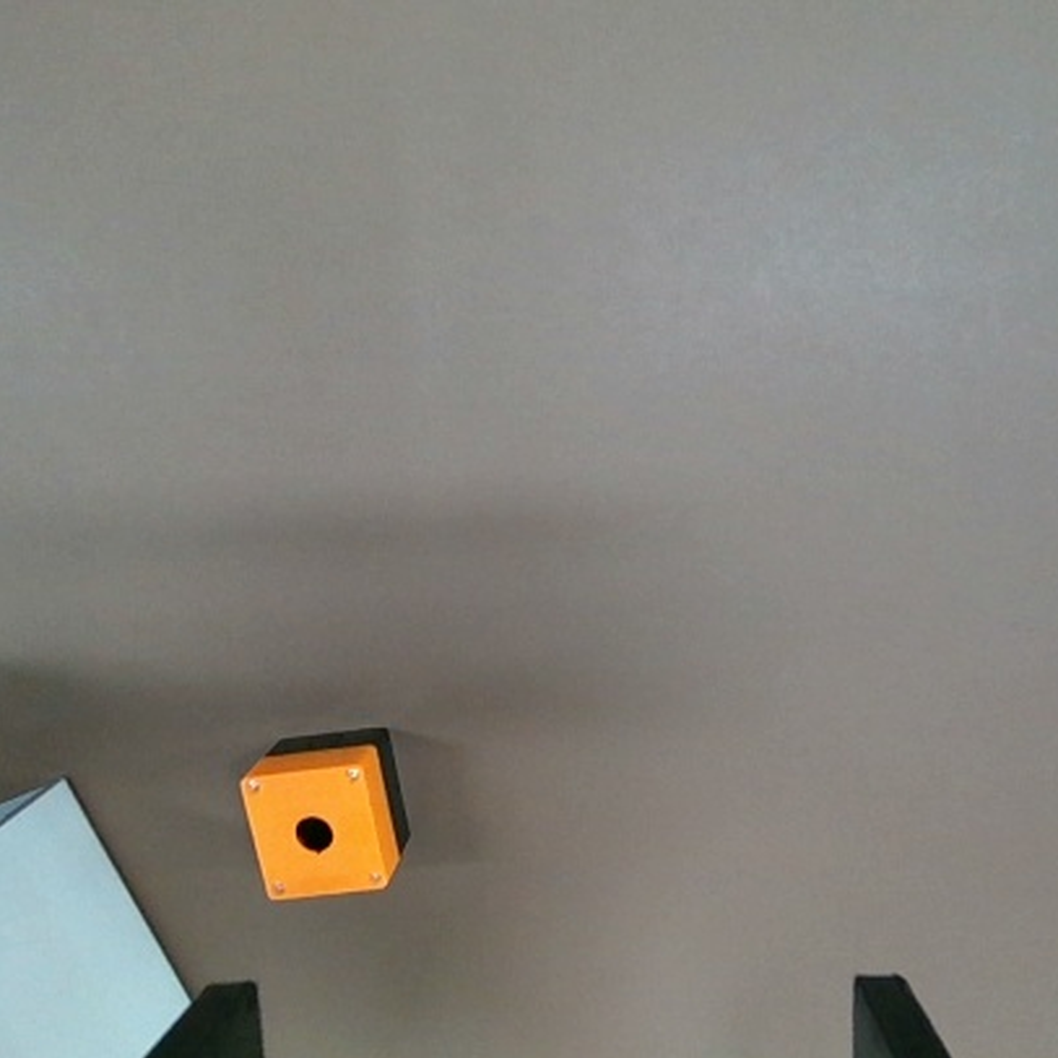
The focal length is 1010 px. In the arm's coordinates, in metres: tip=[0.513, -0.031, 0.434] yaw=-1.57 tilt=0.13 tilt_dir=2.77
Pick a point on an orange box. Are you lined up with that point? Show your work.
Orange box: pixel (321, 799)
Spot straight below the gripper: (635, 548)
Offset right in the picture ≈ -0.179 m
Offset up in the picture ≈ -0.135 m
Picture right, in the arm's axes = (cos(yaw), sin(yaw)) = (cos(-1.57), sin(-1.57)) = (0.001, -1.000)
Picture up, in the arm's axes = (-sin(yaw), cos(yaw)) = (1.000, 0.001)
Move = offset right × picture right + offset up × picture up = -0.179 × (0.001, -1.000) + (-0.135) × (1.000, 0.001) = (-0.135, 0.179) m
New position = tip + move = (0.513, -0.031) + (-0.135, 0.179) = (0.378, 0.148) m
Length of the move = √((-0.135)² + 0.179²) = 0.224 m
Lined up (within 0.02 m)? 0.224 ≥ 0.02, so no
